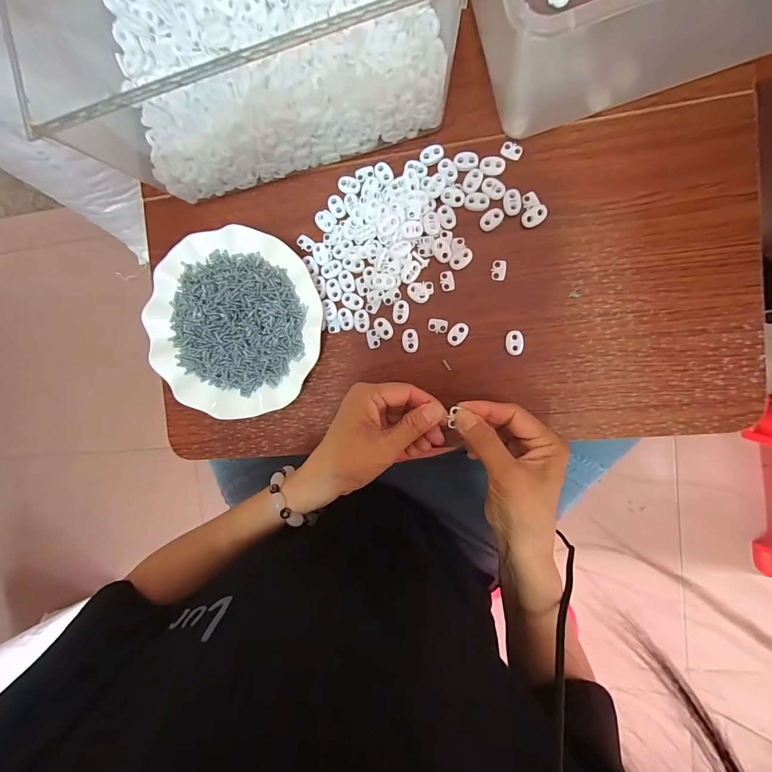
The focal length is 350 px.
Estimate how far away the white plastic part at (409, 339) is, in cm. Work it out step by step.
Endpoints: (410, 328), (410, 353)
Real span: about 2.4 cm
Apparent span = 353 - 328 = 25 px
Depth = focal length * real span / apparent span = 350 * 2.4 / 25 = 33.6 cm
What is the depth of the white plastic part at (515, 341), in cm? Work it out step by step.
Endpoints: (514, 329), (514, 356)
Real span: about 2.5 cm
Apparent span = 356 - 329 = 27 px
Depth = focal length * real span / apparent span = 350 * 2.5 / 27 = 32.4 cm
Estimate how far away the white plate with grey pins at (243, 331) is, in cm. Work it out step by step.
Endpoints: (232, 224), (232, 420)
Real span: about 19.8 cm
Apparent span = 420 - 224 = 196 px
Depth = focal length * real span / apparent span = 350 * 19.8 / 196 = 35.4 cm
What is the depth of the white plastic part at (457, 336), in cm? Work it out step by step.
Endpoints: (448, 343), (467, 325)
Real span: about 2.5 cm
Apparent span = sqrt((467 - 448)^2 + (343 - 325)^2) = 26 px
Depth = focal length * real span / apparent span = 350 * 2.5 / 26 = 33.7 cm
